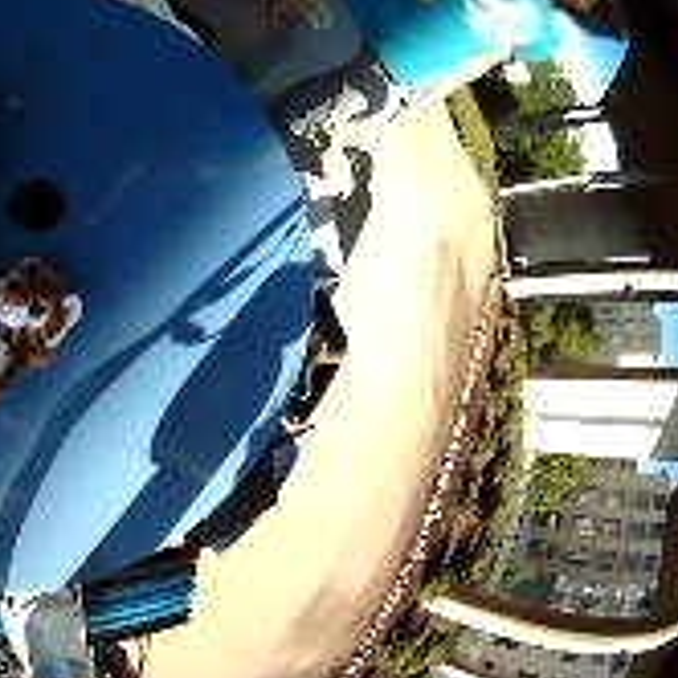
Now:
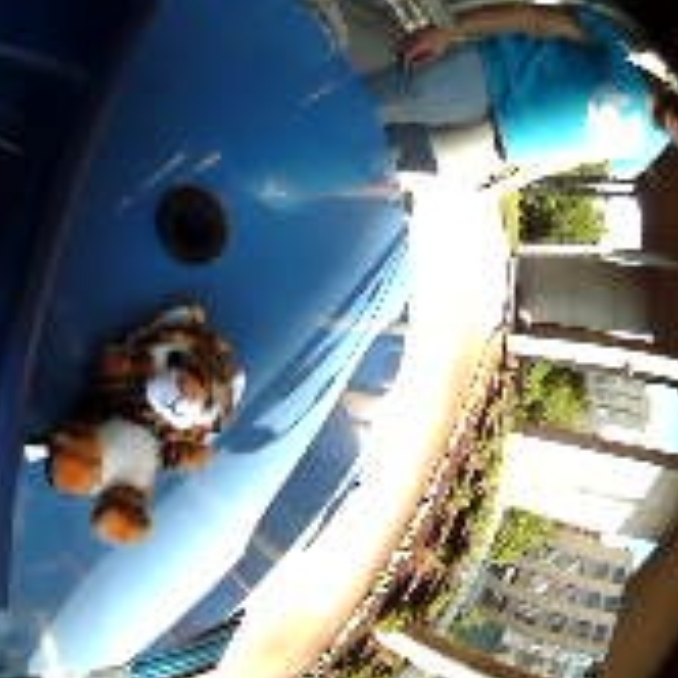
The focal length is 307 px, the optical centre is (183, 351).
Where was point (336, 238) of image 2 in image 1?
[190, 190]
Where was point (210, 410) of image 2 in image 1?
[38, 316]
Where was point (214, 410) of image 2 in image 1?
[42, 317]
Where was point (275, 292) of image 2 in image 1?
[123, 240]
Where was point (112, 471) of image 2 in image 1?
out of view
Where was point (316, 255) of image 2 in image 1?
[166, 206]
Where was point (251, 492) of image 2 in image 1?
[137, 409]
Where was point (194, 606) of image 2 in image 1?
[116, 521]
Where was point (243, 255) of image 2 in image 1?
[86, 217]
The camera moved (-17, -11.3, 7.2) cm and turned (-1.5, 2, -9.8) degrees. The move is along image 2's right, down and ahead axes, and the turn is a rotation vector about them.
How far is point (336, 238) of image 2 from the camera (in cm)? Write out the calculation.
Match in image 1: (190, 190)
Lens distortion: too large to triangulate
Depth: about 38.1 cm
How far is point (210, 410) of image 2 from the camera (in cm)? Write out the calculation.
Match in image 1: (38, 316)
Lens distortion: too large to triangulate
Depth: about 22.2 cm
